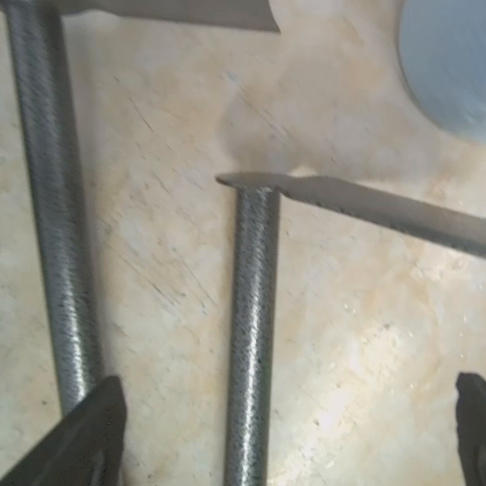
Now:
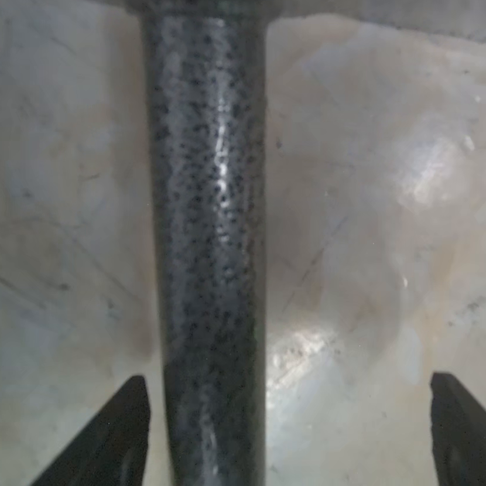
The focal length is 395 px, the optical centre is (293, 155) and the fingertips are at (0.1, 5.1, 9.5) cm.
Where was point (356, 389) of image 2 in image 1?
[322, 367]
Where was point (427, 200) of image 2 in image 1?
[358, 265]
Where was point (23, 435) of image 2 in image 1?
[152, 372]
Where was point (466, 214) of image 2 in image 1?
[379, 274]
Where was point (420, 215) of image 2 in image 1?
[355, 272]
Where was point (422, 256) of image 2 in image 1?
[357, 294]
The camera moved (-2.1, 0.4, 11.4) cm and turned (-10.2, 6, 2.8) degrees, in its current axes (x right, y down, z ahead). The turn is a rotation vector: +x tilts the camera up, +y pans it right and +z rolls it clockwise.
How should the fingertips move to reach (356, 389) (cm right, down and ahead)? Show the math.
In image 1: (322, 367)
Lens distortion: small, but non-square pixels can throw off triangulation
Depth ~ 11.3 cm
Right of the camera ~ 1.8 cm
Down from the camera ~ 6.2 cm
From the fingertips = (right, down, depth) - fingertips = (1.8, 6.2, 11.3) - (0.1, 5.1, 9.5) = (1.7, 1.1, 1.8) cm
Is that point where the fingertips would close? no
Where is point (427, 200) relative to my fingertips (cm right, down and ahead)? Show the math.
In image 1: (358, 265)
Lens distortion: small
Corrected for the turn = (358, 265) rotated by (10.2, -6, -2.8) degrees = (318, 189)
Disparity in x = 318 - 427 = -109 px
Pixels from centre = 318 - 293 = 25 px
Depth = (focal length * move right - pixels from centre * move ahead) / disparity = (395 * (-2.1) - 25 * 11.4) / (-109) = (-829.5 - 285) / (-109) = -1114.5 / (-109) = 10.2 cm
Right of the camera = (x - centre x) * depth / focal length = (427 - 293) * 10.2 / 395 = 3.5 cm
Down from the camera = (y - centre y) * depth / focal length = (200 - 155) * 10.2 / 395 = 1.2 cm
From the fingertips = (right, down, depth) - fingertips = (3.5, 1.2, 10.2) - (0.1, 5.1, 9.5) = (3.4, -3.9, 0.7) cm
Is that point where the fingertips would close? no
